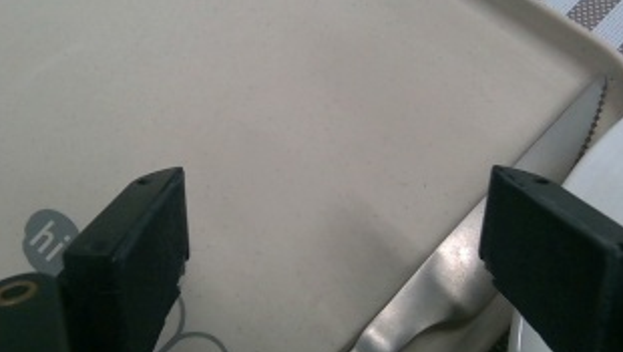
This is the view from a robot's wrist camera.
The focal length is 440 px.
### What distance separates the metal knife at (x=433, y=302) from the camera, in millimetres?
roughly 132 millimetres

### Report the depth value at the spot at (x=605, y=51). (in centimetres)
roughly 15.7 centimetres

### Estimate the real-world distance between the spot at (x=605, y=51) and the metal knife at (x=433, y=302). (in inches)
roughly 4.3 inches

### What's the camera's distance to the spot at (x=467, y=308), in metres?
roughly 0.131 metres

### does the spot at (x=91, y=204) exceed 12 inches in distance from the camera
no

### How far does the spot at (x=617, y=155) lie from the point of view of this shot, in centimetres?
roughly 11.6 centimetres

